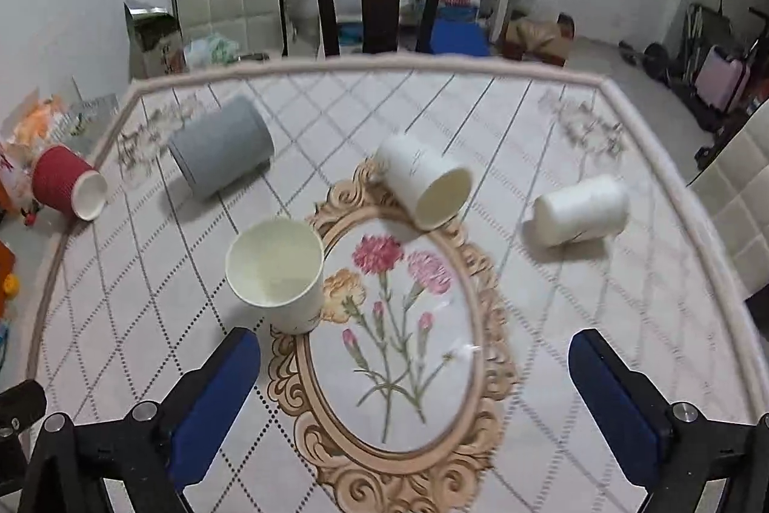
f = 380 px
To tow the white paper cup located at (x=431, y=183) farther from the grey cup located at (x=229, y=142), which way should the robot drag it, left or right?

right

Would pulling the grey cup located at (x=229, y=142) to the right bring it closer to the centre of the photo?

yes

